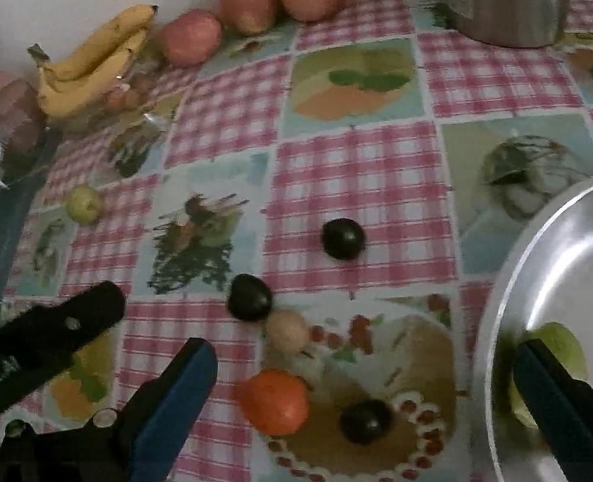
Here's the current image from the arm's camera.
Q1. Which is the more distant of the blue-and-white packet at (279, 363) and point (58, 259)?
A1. I don't see a blue-and-white packet.

Q2. I need to know which of the dark plum at (366, 420) and point (207, 216) is farther from the camera.
A2. Point (207, 216) is more distant.

Q3. Give me the depth of point (415, 238). Give it in inches.
A3. It's roughly 8.1 inches from the lens.

Q4. Tell me how far into the scene the tan fruit at (286, 331) sits, measured from the camera. Give it in inches.
A4. 7.6 inches or so.

